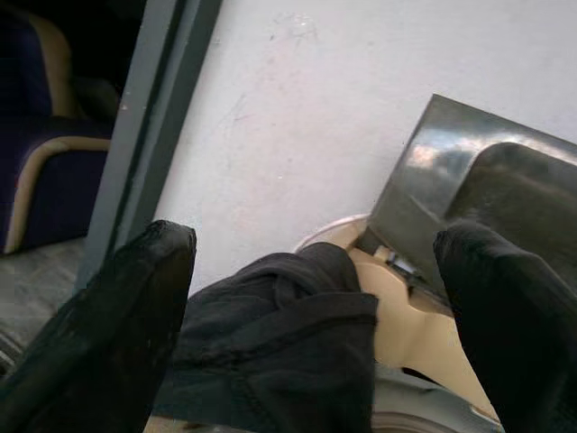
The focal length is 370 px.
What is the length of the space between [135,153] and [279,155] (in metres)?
0.231

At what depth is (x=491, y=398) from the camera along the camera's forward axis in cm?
7.9

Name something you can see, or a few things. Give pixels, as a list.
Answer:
- black garment (279,343)

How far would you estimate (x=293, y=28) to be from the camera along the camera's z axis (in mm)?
539

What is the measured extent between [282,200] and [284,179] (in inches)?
1.37

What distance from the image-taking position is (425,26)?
472 millimetres

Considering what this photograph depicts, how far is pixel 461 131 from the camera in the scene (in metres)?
0.321

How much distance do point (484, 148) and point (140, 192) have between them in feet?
1.700

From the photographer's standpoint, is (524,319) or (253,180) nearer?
(524,319)

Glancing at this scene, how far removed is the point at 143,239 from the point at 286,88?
20.25 inches

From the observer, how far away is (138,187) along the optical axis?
0.610 metres

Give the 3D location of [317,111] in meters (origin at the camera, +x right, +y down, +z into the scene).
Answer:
(0.044, -0.150, 0.542)

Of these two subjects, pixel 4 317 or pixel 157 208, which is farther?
pixel 4 317

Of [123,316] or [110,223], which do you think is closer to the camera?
[123,316]

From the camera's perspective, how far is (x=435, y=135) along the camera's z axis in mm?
331

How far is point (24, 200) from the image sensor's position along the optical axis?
4.113ft

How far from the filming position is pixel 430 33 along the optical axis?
1.545 ft

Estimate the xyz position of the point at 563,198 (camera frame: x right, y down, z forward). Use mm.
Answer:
(229, -12, 300)
